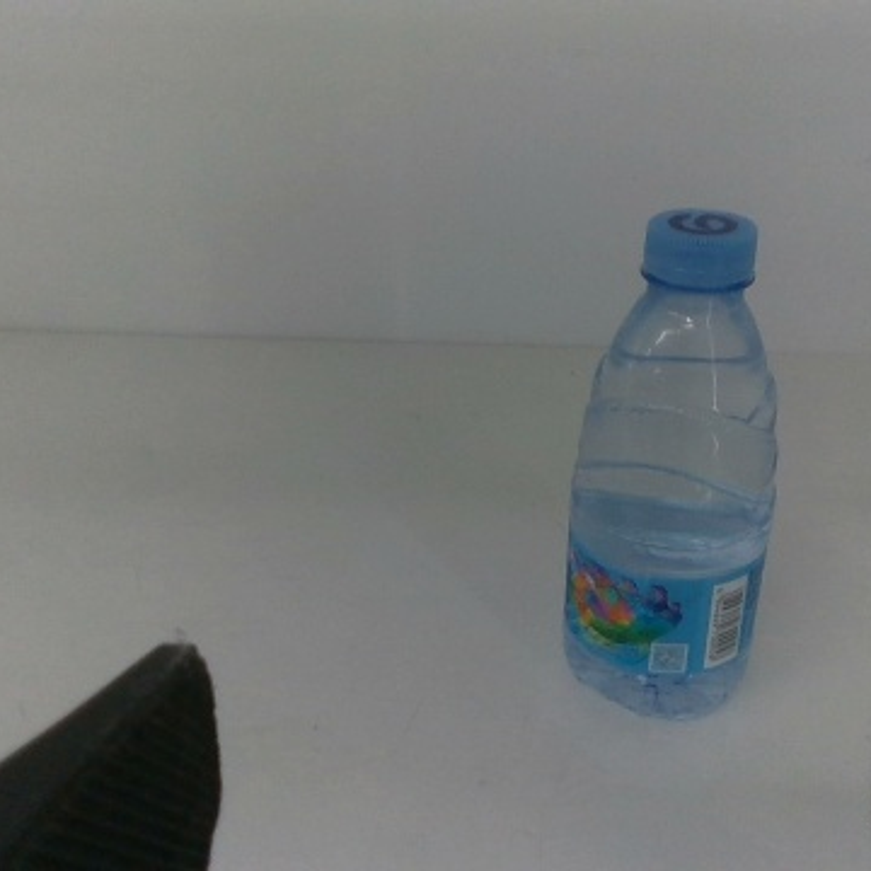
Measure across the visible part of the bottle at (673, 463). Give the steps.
True span ~ 6.1 cm
Endpoints: (578, 457), (774, 470)
Apparent span = sqrt((774 - 578)**2 + (470 - 457)**2) = 196 px
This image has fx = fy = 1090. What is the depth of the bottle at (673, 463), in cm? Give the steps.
Distance = focal length * true span / apparent span = 1090 * 6.1 / 196 = 33.9 cm
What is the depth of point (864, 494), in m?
0.522
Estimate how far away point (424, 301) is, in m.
0.642
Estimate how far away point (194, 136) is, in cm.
59.5
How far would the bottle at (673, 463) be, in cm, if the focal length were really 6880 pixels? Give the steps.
Distance = focal length * true span / apparent span = 6880 * 6.1 / 196 = 214.1 cm
